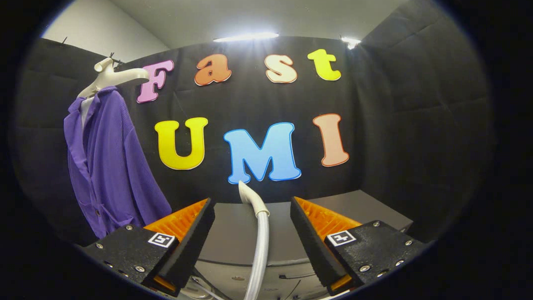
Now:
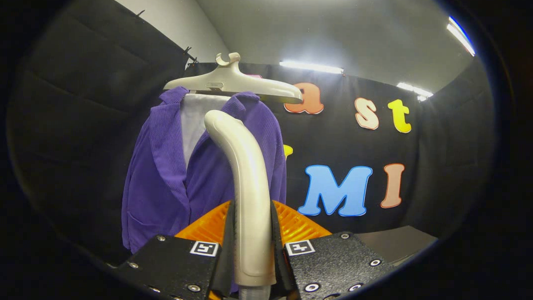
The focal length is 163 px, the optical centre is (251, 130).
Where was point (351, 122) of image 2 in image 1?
[263, 80]
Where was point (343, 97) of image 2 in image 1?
[252, 58]
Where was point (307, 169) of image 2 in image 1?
[225, 136]
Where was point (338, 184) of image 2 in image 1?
[259, 146]
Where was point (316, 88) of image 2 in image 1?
[223, 56]
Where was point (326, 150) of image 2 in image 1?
[241, 113]
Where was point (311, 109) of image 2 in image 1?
[219, 77]
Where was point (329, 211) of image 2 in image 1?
[259, 177]
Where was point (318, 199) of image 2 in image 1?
[244, 165]
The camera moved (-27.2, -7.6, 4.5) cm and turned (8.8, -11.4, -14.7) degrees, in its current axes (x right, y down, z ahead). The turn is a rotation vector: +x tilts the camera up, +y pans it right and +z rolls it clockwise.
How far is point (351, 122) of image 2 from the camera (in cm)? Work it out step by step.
Same point in image 1: (263, 80)
Lens distortion: too large to triangulate
Depth by eye ≈ 80.2 cm
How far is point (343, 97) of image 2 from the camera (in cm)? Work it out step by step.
Same point in image 1: (252, 58)
Lens distortion: too large to triangulate
Depth by eye ≈ 88.4 cm
